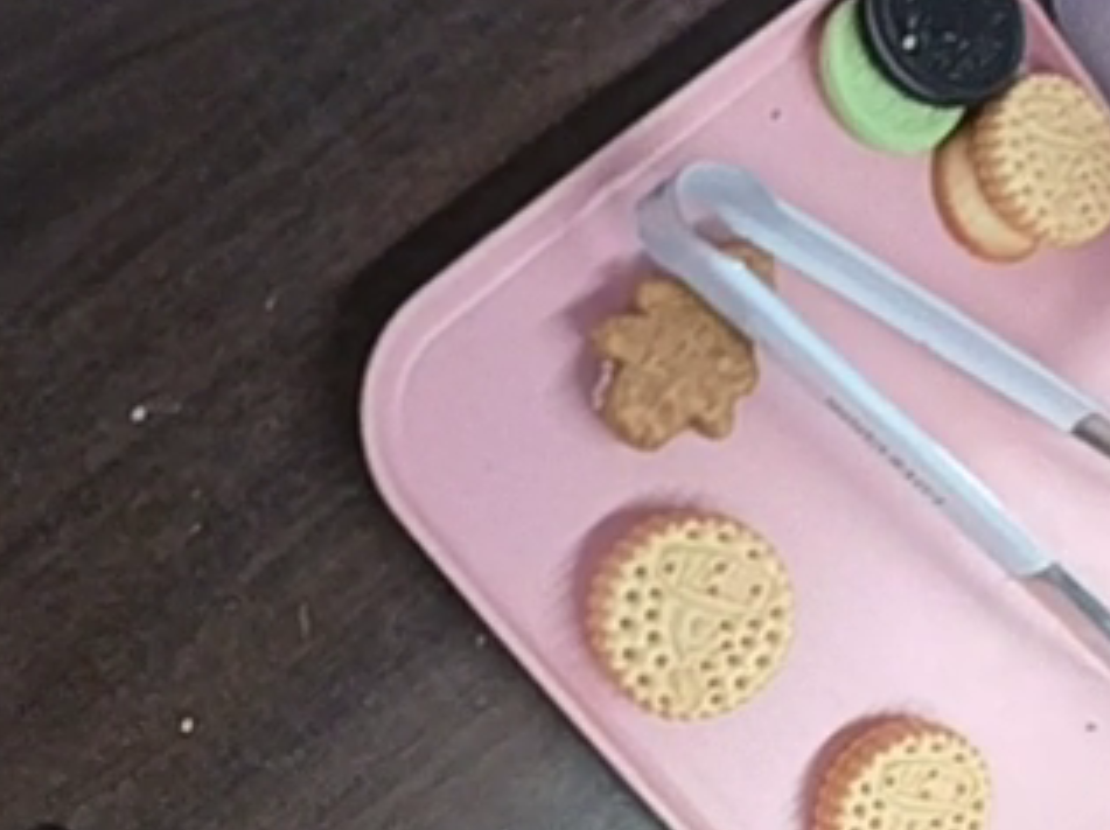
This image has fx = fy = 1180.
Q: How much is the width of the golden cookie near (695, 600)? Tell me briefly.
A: About 4.7 centimeters, judging by the image.
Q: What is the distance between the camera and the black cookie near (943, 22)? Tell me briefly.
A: 28.6 centimeters, roughly.
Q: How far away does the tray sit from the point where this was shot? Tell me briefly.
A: 26.0 centimeters from the camera.
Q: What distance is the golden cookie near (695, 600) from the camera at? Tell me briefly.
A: Estimated at 25.8 centimeters.
